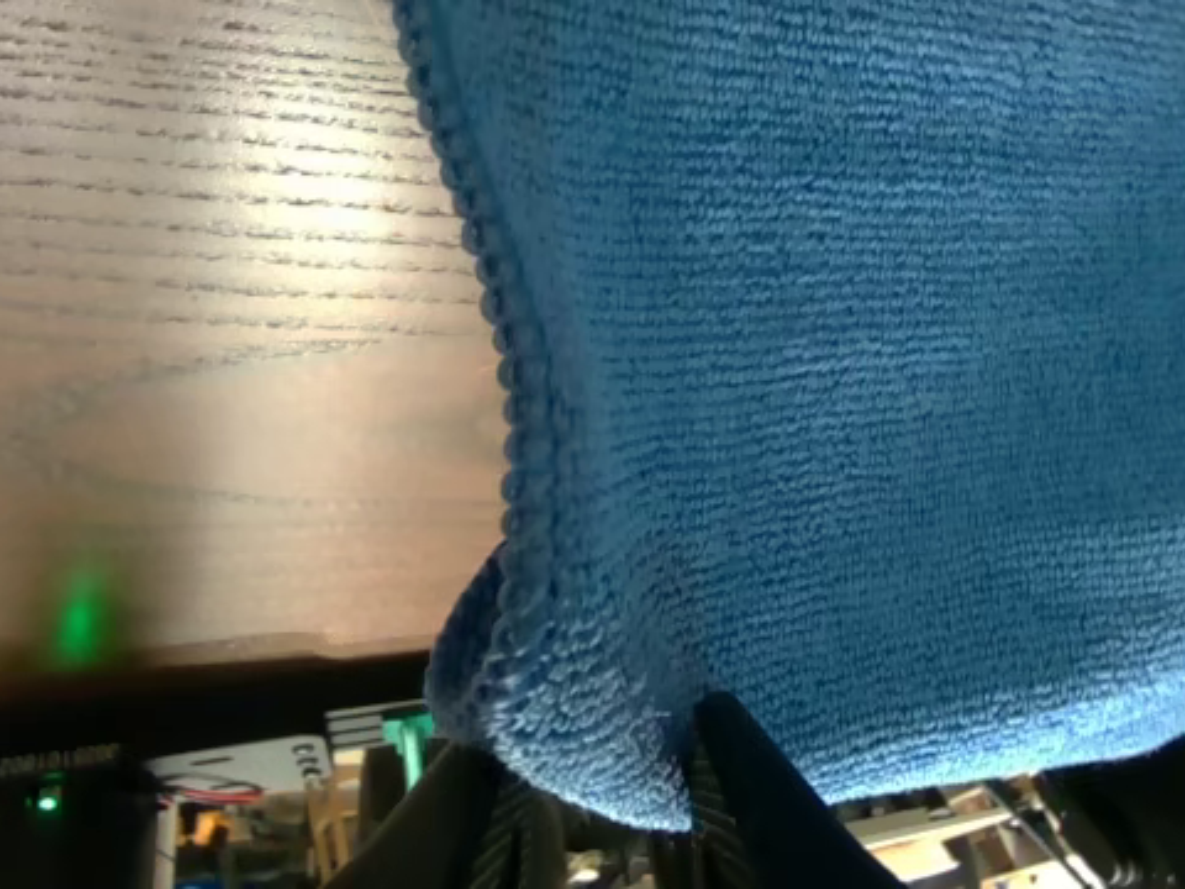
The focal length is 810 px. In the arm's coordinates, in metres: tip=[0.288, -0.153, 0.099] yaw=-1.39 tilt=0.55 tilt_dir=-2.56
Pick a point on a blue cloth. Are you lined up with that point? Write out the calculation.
Blue cloth: at (927, 255)
Where the gripper would land: (589, 729)
Offset right in the image ≈ 0.078 m
Offset up in the image ≈ -0.002 m
Image right, in the arm's axes = (cos(yaw), sin(yaw)) = (cos(-1.39), sin(-1.39)) = (0.180, -0.984)
Image up, in the arm's axes = (-sin(yaw), cos(yaw)) = (0.984, 0.180)
Move = offset right × image right + offset up × image up = 0.078 × (0.180, -0.984) + (-0.002) × (0.984, 0.180) = (0.012, -0.077) m
Target = tip + move = (0.288, -0.153) + (0.012, -0.077) = (0.300, -0.230) m
Length of the move = √(0.012² + (-0.077)²) = 0.078 m
Lined up (within 0.02 m)? 0.078 ≥ 0.02, so no
